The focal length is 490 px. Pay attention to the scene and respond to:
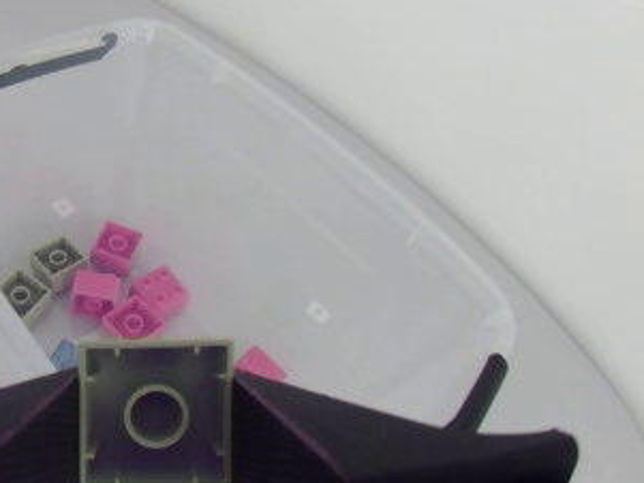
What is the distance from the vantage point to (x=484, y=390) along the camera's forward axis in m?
0.181

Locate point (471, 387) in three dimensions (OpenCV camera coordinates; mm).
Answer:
(63, 56, 184)

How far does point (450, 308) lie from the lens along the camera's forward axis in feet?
0.793

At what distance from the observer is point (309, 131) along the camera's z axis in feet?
0.833

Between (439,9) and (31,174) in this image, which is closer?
(31,174)

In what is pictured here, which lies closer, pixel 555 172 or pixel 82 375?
pixel 82 375

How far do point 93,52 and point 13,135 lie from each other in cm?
7.1

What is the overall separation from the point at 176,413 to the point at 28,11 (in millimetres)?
700

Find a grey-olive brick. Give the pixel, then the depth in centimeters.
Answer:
(155, 434), 8.7 centimeters

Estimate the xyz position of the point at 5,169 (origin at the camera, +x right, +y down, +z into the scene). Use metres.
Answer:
(-0.192, -0.047, 0.253)

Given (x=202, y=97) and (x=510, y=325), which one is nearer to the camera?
(x=510, y=325)

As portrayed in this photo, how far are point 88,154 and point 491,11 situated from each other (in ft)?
1.402

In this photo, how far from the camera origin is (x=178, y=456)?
8.7 cm

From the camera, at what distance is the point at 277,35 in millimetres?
621

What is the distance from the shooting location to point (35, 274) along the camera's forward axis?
29.2cm

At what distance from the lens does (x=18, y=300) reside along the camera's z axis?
27.6 cm

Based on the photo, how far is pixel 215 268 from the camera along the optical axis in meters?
0.329

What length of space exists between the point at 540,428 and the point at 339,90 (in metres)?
0.462
